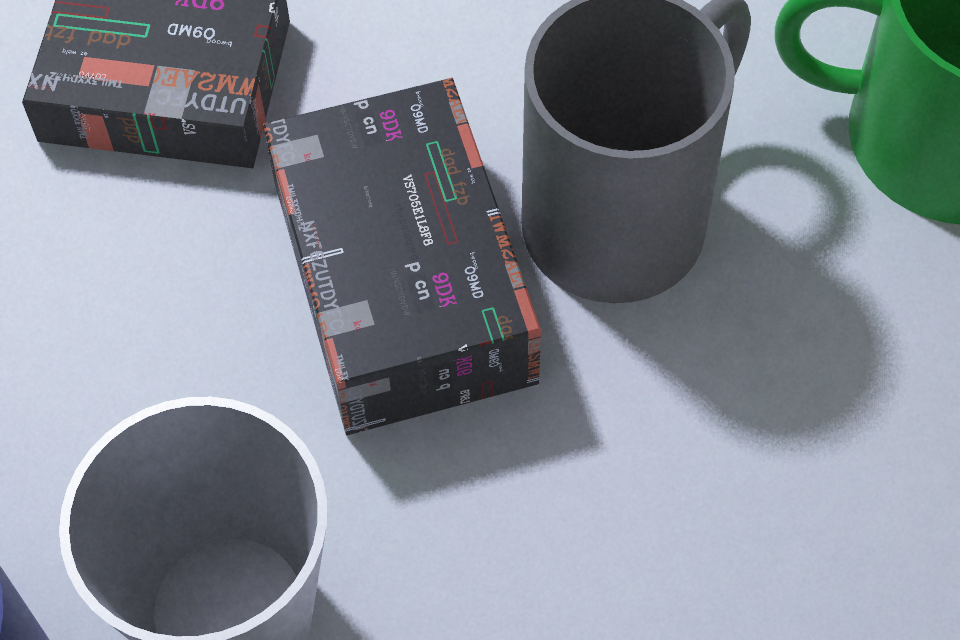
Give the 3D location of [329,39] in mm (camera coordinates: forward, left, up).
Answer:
(772, 63, 117)

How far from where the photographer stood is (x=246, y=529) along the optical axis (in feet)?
2.151

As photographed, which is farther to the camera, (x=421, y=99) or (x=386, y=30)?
(x=386, y=30)

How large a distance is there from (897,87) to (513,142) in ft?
0.509

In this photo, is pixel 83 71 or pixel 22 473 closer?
pixel 22 473

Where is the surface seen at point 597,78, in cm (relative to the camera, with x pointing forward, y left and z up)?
(69.8, -4.4, 9.1)

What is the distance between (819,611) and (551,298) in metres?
0.157

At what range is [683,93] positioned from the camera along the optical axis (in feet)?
2.266

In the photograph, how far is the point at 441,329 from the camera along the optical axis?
656 mm

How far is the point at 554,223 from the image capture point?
0.678m

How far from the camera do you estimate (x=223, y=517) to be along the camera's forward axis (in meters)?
0.650

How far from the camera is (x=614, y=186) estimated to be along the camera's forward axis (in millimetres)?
638

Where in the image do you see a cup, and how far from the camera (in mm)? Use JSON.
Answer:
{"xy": [197, 525], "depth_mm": 650}

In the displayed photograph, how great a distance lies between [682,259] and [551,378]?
67 millimetres

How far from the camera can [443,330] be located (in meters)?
0.656

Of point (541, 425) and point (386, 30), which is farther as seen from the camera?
point (386, 30)

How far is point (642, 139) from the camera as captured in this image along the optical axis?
732 mm

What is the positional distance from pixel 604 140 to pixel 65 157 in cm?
21.7
